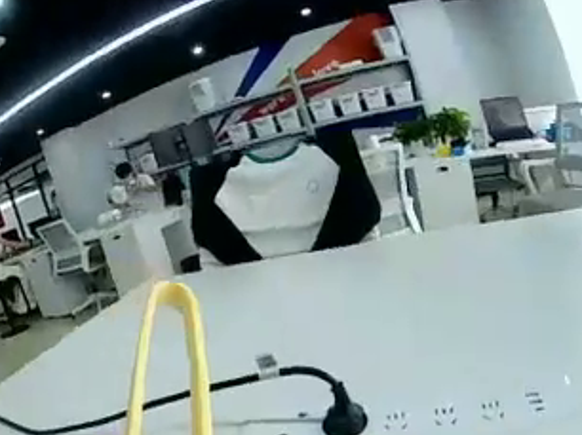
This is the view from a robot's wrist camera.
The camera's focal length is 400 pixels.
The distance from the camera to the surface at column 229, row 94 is 511.1 centimeters.
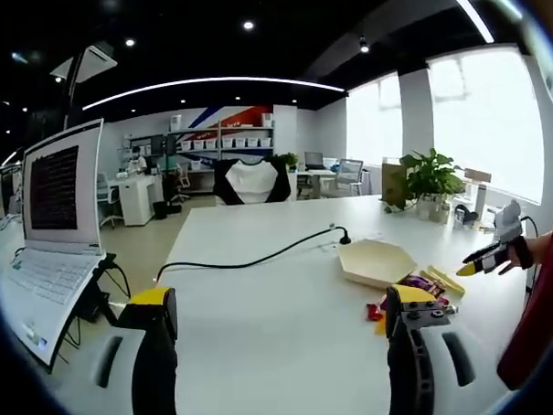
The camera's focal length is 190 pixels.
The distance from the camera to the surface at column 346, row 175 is 275.5 centimeters.
